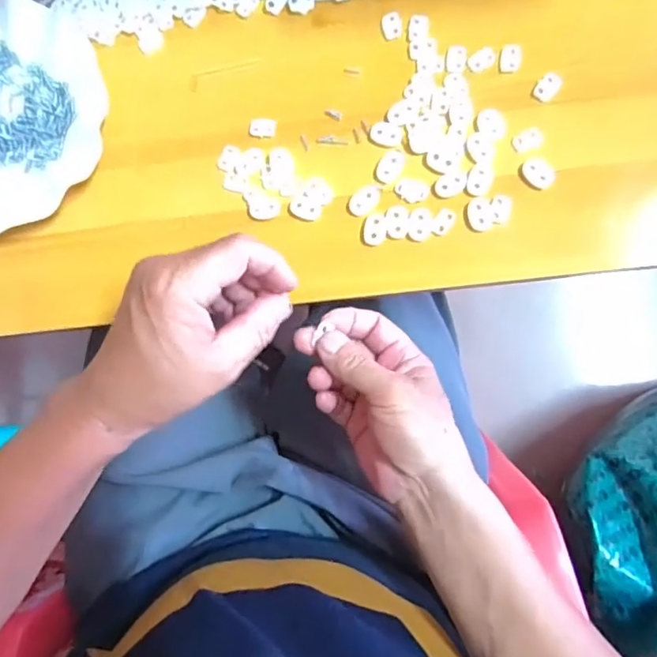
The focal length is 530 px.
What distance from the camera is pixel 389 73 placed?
15.44 inches

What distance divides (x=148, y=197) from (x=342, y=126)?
0.158 metres

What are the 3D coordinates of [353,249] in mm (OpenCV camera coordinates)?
(18, -57, 384)

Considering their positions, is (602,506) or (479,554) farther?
(602,506)

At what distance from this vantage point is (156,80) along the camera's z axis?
1.374ft

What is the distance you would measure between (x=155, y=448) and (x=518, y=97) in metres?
0.417

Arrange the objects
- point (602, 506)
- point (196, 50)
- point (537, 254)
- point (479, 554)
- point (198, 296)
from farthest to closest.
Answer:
point (602, 506), point (196, 50), point (537, 254), point (479, 554), point (198, 296)

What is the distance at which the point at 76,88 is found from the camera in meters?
0.407

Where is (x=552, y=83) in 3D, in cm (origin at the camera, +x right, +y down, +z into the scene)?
(15.8, -17.4, 37.6)

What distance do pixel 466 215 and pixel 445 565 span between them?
0.230m

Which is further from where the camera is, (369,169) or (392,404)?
(369,169)

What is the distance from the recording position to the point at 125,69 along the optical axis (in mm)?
422

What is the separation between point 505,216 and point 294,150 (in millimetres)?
161

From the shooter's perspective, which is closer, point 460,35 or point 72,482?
point 72,482

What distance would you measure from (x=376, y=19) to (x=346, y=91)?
0.059m

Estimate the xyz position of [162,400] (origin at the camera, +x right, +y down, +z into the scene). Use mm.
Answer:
(-88, 38, 282)

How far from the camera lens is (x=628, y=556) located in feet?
1.876

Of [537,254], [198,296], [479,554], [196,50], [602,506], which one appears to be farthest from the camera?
[602,506]

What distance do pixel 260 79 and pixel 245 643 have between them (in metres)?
0.378

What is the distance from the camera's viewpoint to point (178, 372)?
11.04 inches

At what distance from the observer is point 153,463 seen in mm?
481

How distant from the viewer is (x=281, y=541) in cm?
43.5

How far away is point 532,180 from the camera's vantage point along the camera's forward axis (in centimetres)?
37.3
